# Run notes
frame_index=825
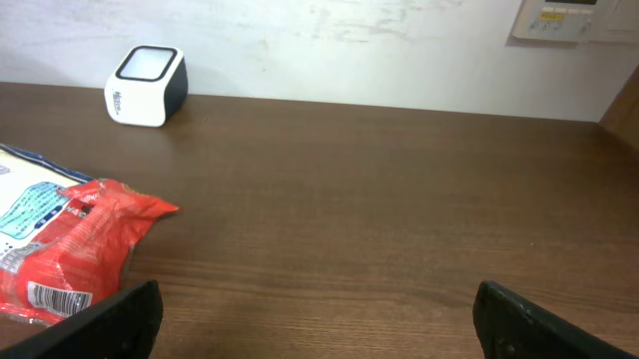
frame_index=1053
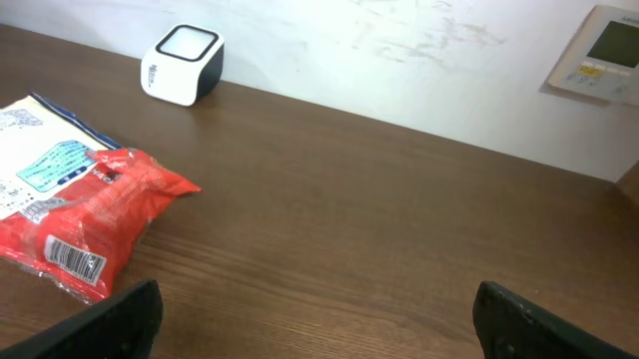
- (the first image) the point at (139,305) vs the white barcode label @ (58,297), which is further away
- I think the white barcode label @ (58,297).
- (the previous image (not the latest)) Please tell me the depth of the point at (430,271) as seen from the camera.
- Maybe 0.31 meters.
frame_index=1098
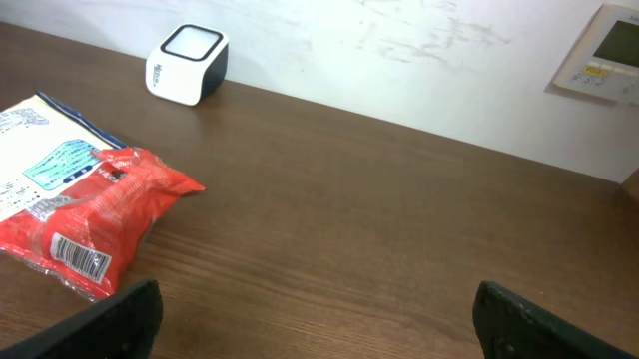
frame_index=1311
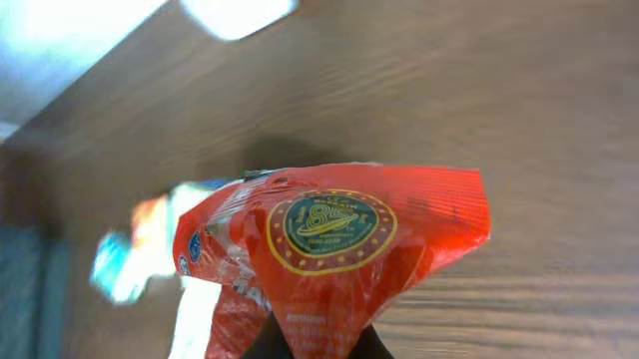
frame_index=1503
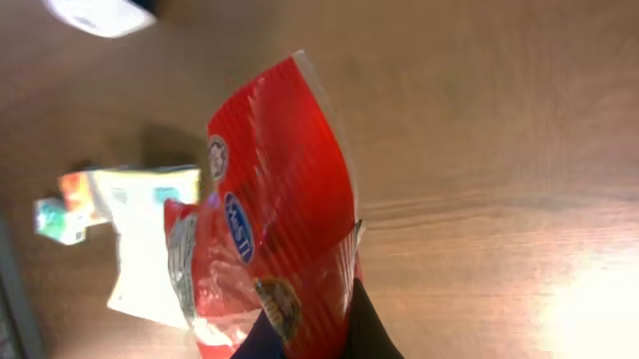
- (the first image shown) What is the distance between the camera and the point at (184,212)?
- Estimated at 0.35 meters.
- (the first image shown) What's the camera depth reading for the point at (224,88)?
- Around 0.60 meters.
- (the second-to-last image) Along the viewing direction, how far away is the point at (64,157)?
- It's 0.56 meters away.
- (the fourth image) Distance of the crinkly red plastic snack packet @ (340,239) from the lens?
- Its depth is about 0.08 meters.
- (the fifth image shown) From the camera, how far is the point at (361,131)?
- Looks like 0.31 meters.
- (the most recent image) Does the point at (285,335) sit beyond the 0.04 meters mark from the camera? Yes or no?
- Yes
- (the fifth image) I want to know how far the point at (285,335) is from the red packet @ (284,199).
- ~0.03 meters
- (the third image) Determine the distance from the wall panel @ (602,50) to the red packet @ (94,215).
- 0.70 meters
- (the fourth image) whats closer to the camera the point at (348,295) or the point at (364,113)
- That would be the point at (348,295).
